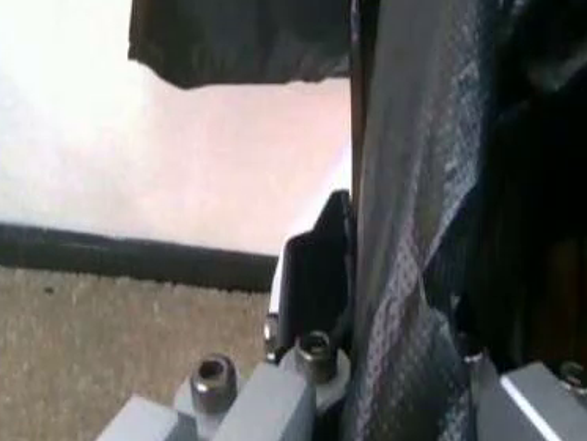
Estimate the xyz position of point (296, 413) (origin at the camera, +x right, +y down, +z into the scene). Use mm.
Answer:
(1, 23, 80)

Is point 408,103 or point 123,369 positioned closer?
point 408,103

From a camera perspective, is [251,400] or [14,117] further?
[14,117]

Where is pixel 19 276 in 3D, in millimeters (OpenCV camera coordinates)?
(-265, 41, 502)

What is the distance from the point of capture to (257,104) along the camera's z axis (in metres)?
0.388

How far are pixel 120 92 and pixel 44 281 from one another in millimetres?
216

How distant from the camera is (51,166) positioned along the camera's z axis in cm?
41.7

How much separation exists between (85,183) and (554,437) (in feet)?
1.403

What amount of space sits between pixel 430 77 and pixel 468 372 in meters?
0.038

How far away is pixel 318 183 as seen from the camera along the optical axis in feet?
1.527

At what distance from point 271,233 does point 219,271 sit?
0.073 metres

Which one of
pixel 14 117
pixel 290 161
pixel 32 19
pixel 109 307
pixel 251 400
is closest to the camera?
pixel 251 400

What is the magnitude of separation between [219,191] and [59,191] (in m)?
0.136

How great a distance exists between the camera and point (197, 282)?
1.813 ft

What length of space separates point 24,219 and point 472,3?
0.469m

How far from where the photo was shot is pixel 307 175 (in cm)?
45.2

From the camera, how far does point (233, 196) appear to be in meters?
0.467

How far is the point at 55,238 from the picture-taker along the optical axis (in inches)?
19.03

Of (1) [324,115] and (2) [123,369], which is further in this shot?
(2) [123,369]

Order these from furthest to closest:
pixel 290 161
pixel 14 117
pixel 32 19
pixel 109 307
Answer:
1. pixel 109 307
2. pixel 290 161
3. pixel 14 117
4. pixel 32 19

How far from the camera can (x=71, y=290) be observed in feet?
1.684

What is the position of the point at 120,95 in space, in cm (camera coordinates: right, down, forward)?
(-12.4, -6.7, 37.1)

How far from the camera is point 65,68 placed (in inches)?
13.76
